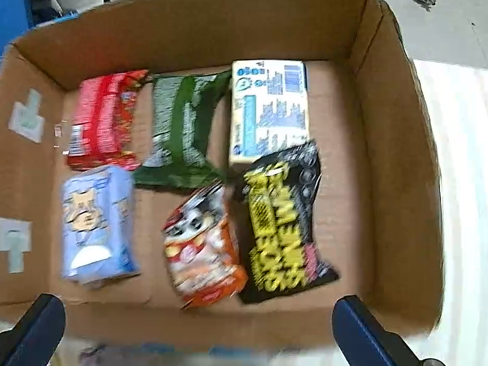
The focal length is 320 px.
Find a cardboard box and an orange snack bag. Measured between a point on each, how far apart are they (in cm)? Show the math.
Cardboard box: at (398, 143), depth: about 18.8 cm
Orange snack bag: at (202, 250), depth: about 23.1 cm
Gap in the image plane: about 15.4 cm
Depth gap = 23.1 - 18.8 = 4.3 cm
Total distance = sqrt(gap in the image plane^2 + depth gap^2) = sqrt(15.4^2 + 4.3^2) = 16.0 cm
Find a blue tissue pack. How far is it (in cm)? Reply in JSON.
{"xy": [95, 224], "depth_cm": 25.9}
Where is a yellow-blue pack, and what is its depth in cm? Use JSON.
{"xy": [268, 109], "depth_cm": 23.0}
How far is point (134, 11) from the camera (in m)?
0.223
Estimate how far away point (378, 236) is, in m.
0.231
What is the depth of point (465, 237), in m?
0.229
